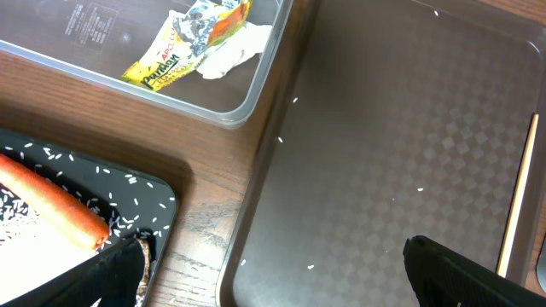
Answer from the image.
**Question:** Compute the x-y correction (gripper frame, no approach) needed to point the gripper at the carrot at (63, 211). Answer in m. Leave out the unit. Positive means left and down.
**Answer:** 0.19, 0.08

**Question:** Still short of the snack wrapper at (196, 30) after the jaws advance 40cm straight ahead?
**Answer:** Nope

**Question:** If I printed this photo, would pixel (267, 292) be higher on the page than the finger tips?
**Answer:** Nope

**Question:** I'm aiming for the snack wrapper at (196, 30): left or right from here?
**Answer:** left

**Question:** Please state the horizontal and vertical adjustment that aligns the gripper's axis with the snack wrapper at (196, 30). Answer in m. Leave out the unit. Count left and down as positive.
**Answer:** 0.07, -0.06

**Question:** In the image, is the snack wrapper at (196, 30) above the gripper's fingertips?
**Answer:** Yep

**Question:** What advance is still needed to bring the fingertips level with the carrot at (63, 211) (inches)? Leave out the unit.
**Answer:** 5

